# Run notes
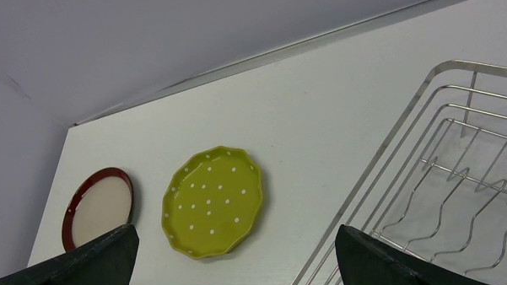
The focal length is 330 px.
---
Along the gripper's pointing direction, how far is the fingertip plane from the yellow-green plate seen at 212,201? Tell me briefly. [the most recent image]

0.264 metres or so.

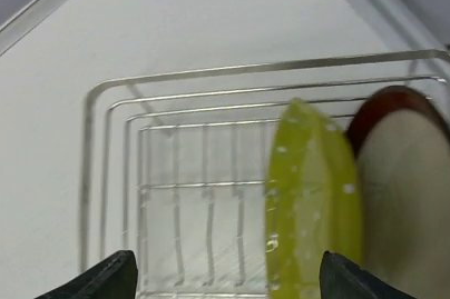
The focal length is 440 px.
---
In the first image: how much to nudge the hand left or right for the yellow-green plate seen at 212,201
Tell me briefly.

Best guess: 0.037 metres left.

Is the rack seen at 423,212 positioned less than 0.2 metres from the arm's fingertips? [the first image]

no

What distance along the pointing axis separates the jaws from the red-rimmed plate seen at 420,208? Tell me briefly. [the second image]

Something like 0.098 metres.

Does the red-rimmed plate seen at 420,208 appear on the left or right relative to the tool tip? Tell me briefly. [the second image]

Right, as far as I can tell.

